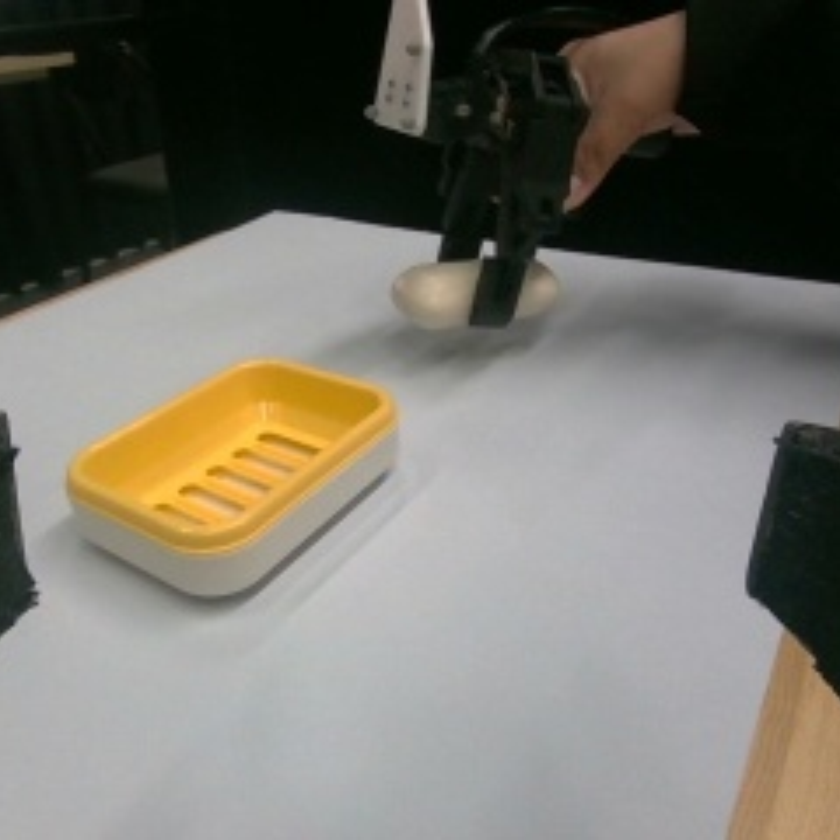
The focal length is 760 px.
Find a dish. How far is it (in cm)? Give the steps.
Pixel: (239, 460)
Edge pixels: (106, 552), (387, 395)
Span in the image = √((387 - 106)² + (552 - 395)²) = 322 px
Actual span ≈ 13.5 cm
Depth = focal length · actual span / span in the image = 760 · 13.5 / 322 = 31.9 cm
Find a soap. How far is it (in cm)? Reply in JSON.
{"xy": [432, 295], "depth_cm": 41.0}
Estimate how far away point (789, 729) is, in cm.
21.8
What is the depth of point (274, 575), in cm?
29.1
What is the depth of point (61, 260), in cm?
241.4
